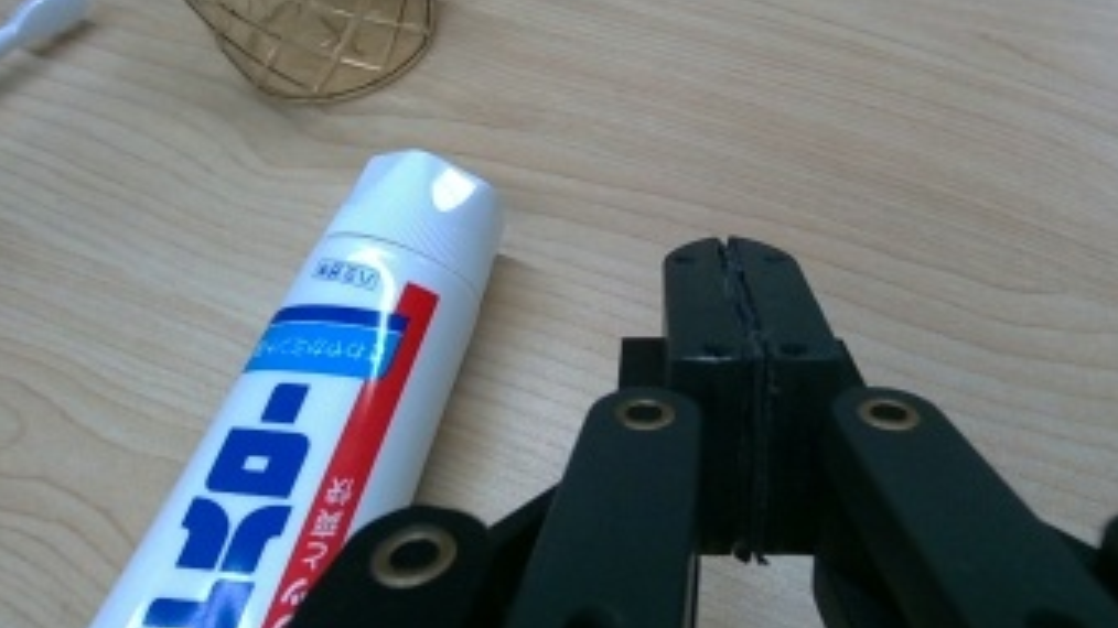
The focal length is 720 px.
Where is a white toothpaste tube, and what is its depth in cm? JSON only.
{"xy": [305, 461], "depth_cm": 13.3}
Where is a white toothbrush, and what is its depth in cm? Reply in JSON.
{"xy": [54, 11], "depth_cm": 26.4}
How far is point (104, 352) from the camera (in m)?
0.185
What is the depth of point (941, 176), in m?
0.203
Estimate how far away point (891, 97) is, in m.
0.222
